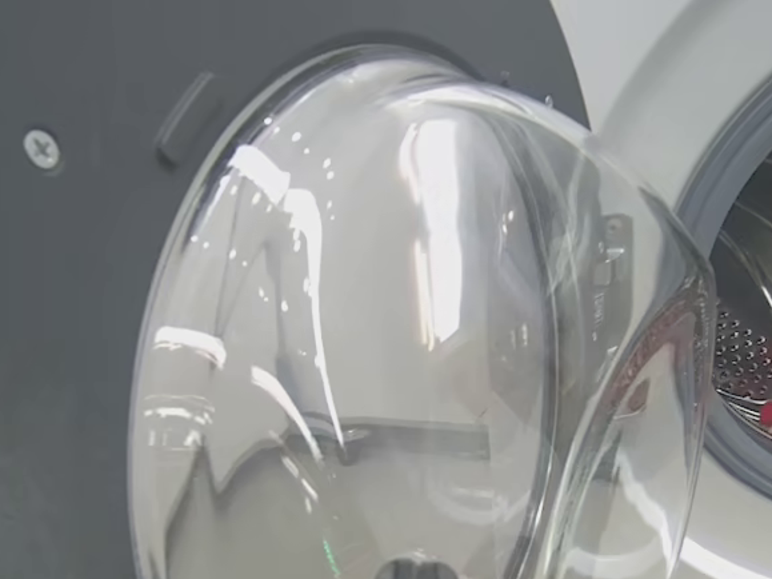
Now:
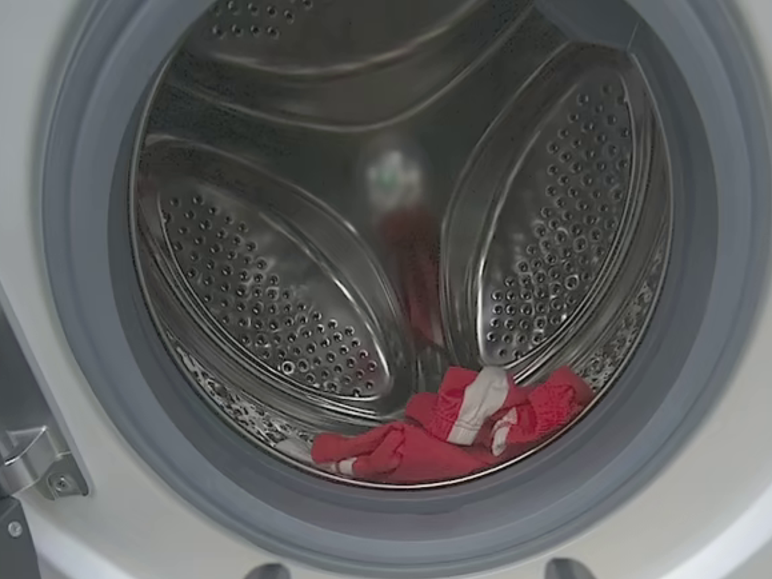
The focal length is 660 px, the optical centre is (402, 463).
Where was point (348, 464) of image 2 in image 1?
out of view
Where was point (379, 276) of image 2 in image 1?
out of view
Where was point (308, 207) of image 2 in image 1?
[753, 231]
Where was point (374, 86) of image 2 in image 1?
out of view
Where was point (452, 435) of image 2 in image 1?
out of view
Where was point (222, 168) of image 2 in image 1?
hidden
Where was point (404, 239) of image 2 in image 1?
out of view
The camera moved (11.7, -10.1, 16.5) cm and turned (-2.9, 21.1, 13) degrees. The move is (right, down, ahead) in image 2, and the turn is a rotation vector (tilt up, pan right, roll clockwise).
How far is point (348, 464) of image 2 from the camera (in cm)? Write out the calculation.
Match in image 1: out of view, so can't triangulate
Depth by eye ~ 42.0 cm
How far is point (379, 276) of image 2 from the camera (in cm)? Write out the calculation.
Match in image 1: out of view, so can't triangulate
Depth by eye ~ 60.6 cm
